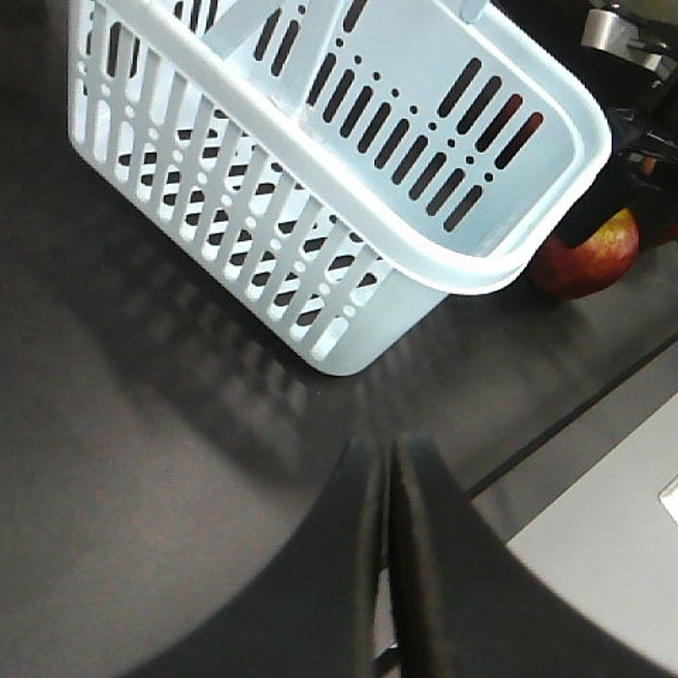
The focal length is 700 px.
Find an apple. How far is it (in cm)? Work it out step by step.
Position in the image: (564, 271)
Endpoints: (530, 278), (639, 240)
Size in the image = √((639 - 530)² + (278 - 240)²) = 115 px
Physical size ≈ 7.7 cm
Depth = focal length × physical size / size in the image = 700 × 7.7 / 115 = 46.9 cm
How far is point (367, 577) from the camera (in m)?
0.08
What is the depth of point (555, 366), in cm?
48.0
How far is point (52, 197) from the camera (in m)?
0.39
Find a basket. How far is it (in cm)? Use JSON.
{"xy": [359, 161], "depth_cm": 48.0}
